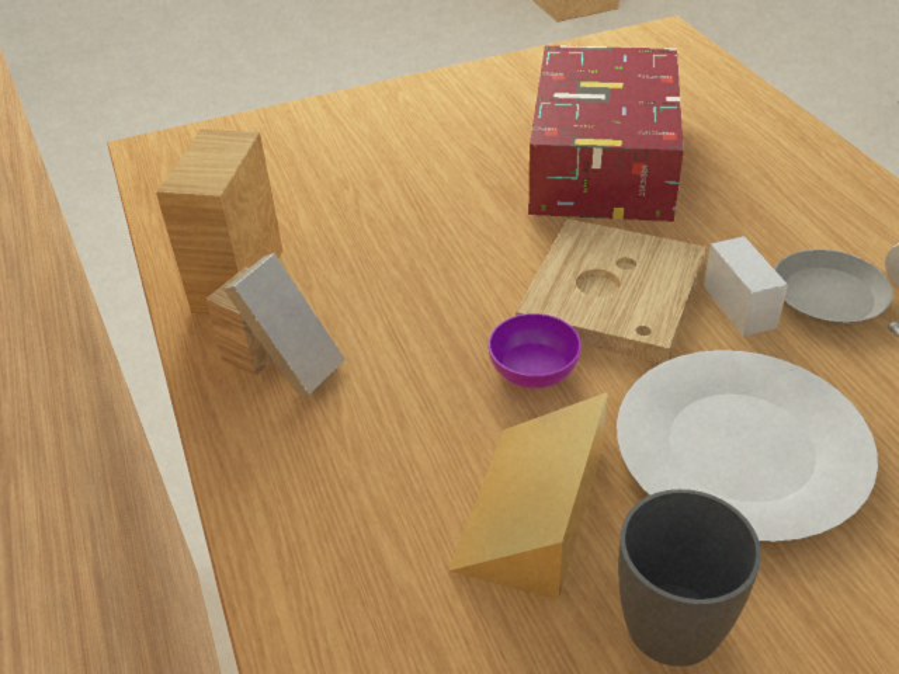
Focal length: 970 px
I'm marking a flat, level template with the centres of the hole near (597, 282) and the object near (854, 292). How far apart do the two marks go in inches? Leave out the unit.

9

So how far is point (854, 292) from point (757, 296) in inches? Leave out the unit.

5

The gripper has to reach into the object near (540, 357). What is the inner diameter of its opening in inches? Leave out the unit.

3

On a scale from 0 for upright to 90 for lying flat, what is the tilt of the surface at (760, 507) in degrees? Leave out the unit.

71

